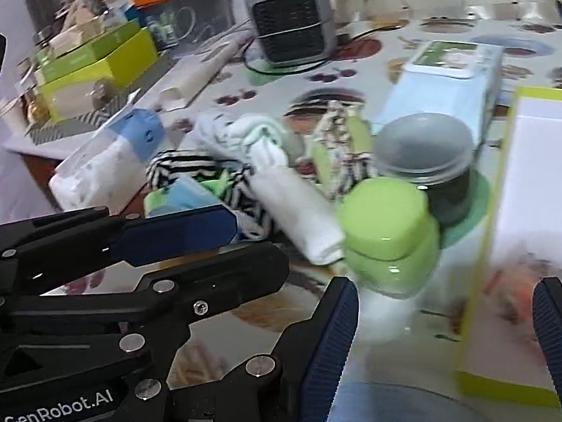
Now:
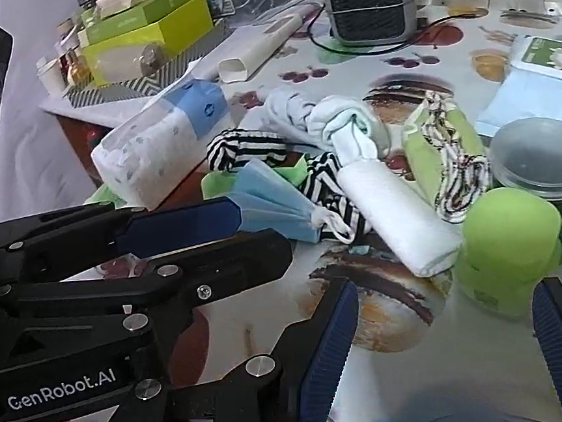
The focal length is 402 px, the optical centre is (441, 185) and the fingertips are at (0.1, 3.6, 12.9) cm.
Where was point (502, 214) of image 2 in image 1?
[368, 200]
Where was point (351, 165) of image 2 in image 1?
[263, 173]
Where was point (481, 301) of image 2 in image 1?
[366, 282]
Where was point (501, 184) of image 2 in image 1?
[381, 176]
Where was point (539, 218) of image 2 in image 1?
[402, 201]
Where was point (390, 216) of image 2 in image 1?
[294, 214]
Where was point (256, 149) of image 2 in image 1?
[187, 166]
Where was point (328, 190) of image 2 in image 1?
[245, 197]
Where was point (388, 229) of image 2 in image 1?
[291, 227]
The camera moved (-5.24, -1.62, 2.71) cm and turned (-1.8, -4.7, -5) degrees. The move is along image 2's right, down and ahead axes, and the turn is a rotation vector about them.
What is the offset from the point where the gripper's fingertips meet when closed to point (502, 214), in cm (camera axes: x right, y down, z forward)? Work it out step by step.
In image 1: (368, 200)
Lens distortion: small
Corrected for the turn = (368, 200) rotated by (1.8, 4.7, 5) degrees = (401, 182)
Disparity in x = 401 - 502 = -101 px
Pixels from centre = 401 - 441 = -40 px
Depth = (focal length × move right - pixels from centre × move ahead) / disparity = (402 × (-5.24) - (-40) × 2.71) / (-101) = (-2106.48 - (-108.4)) / (-101) = -1998.08 / (-101) = 19.8 cm
Right of the camera = (x - centre x) × depth / focal length = (502 - 441) × 19.8 / 402 = 3.0 cm
Down from the camera = (y - centre y) × depth / focal length = (214 - 185) × 19.8 / 402 = 1.4 cm
From the fingertips = (right, down, depth) - fingertips = (3.0, 1.4, 19.8) - (0.1, 3.6, 12.9) = (2.9, -2.2, 6.9) cm
Is that point where the fingertips would close? no
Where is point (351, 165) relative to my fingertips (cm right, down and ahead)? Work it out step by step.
In image 1: (263, 173)
Lens distortion: too large to triangulate
Depth ≈ 28.0 cm
Right of the camera = (x - centre x) × depth / focal length = (351 - 441) × 28.0 / 402 = -6.3 cm
Down from the camera = (y - centre y) × depth / focal length = (165 - 185) × 28.0 / 402 = -1.4 cm
From the fingertips = (right, down, depth) - fingertips = (-6.3, -1.4, 28.0) - (0.1, 3.6, 12.9) = (-6.4, -5.0, 15.1) cm
Is that point where the fingertips would close? no
